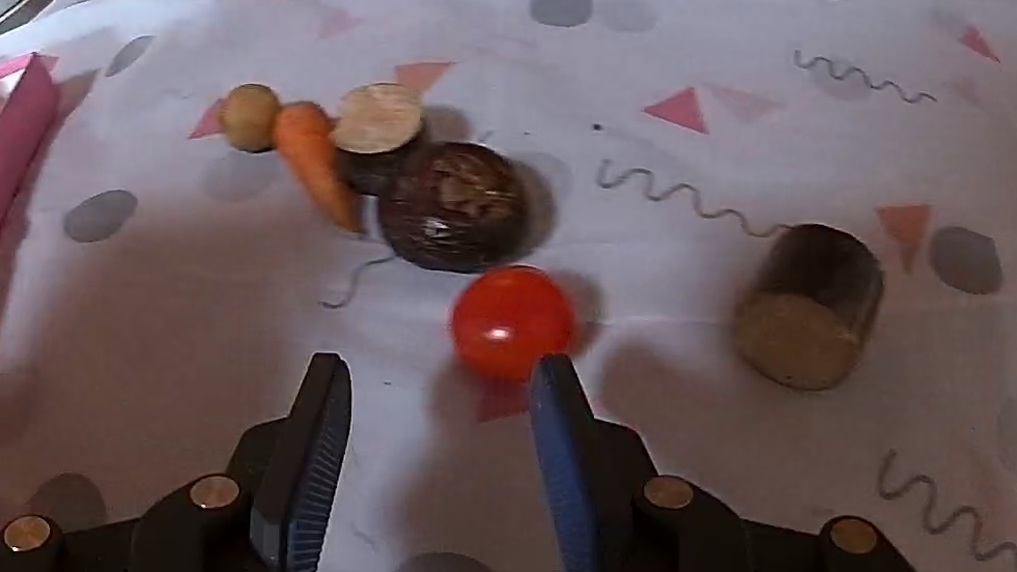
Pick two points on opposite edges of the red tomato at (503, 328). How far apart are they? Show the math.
Real size: about 3.0 cm
Edge pixels: (459, 359), (562, 287)
Size in the image = sqrt((562 - 459)^2 + (359 - 287)^2) = 126 px
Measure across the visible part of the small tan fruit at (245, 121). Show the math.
Real size: about 2.4 cm
Edge pixels: (240, 149), (253, 84)
Size in the image = sqrt((253 - 240)^2 + (149 - 84)^2) = 66 px
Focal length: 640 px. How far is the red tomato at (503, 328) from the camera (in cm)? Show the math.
Depth = focal length * real size / size in the image = 640 * 3.0 / 126 = 15.2 cm
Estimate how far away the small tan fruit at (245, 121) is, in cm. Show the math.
Depth = focal length * real size / size in the image = 640 * 2.4 / 66 = 23.3 cm
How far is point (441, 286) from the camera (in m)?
0.179
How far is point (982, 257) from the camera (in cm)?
15.1
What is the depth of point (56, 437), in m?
0.152
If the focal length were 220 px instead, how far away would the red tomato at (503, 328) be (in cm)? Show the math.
Depth = focal length * real size / size in the image = 220 * 3.0 / 126 = 5.2 cm
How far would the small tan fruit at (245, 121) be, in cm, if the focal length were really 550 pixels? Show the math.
Depth = focal length * real size / size in the image = 550 * 2.4 / 66 = 20.0 cm
